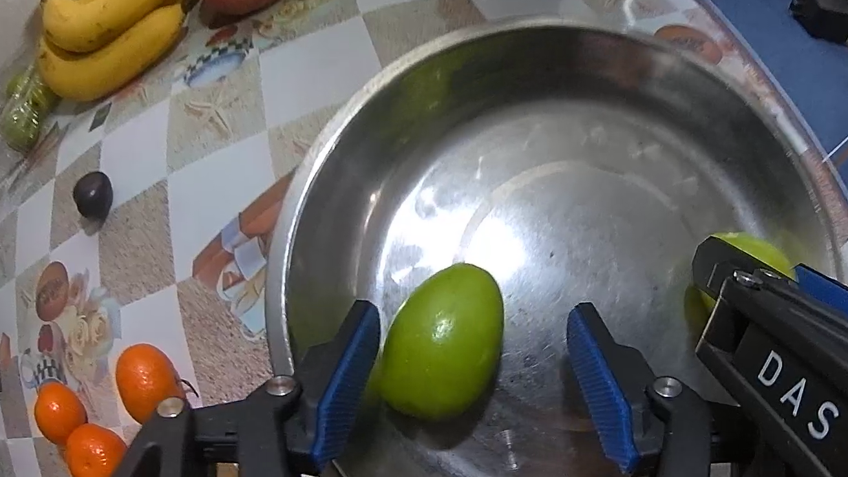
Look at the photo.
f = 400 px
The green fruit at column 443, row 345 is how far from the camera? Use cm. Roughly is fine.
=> 12 centimetres
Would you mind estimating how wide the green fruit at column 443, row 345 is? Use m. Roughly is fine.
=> 0.04 metres
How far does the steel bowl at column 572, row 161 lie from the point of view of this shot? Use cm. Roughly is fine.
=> 18 centimetres
